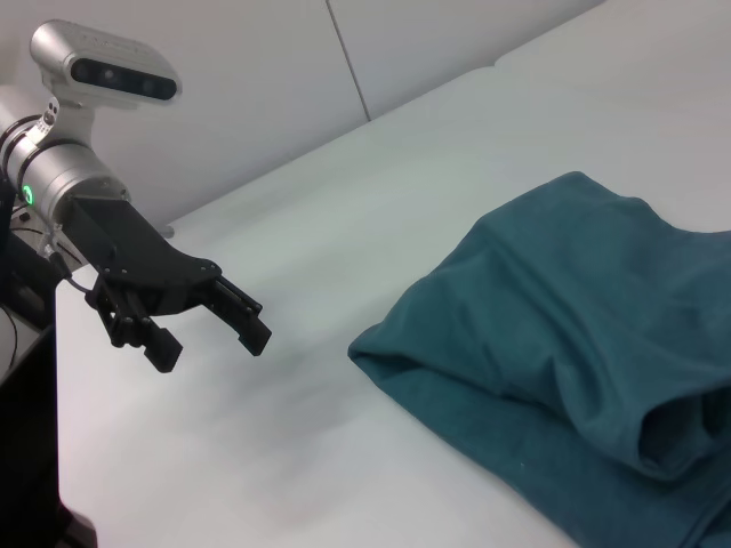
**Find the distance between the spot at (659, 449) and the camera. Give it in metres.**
Around 0.318 m.

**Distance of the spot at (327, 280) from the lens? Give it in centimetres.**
The camera is 60.0 cm from the spot at (327, 280).

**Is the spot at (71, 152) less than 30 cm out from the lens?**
no

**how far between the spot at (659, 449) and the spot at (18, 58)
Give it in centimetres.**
About 70.3 cm apart.

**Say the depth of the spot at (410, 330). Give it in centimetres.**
It's 44.4 cm away.

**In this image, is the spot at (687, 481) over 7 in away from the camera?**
yes

